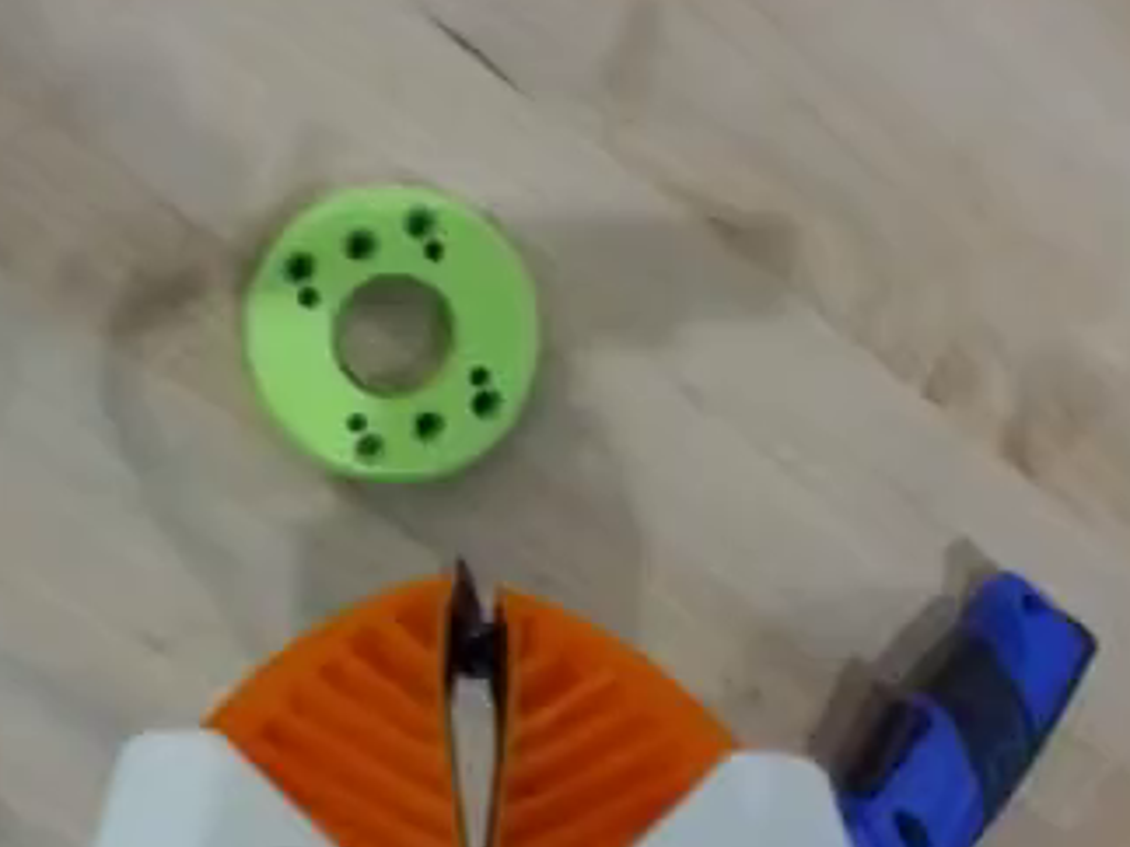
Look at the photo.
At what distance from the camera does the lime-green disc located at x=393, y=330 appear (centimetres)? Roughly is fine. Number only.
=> 41
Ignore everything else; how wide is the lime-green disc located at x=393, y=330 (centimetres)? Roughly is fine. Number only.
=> 9
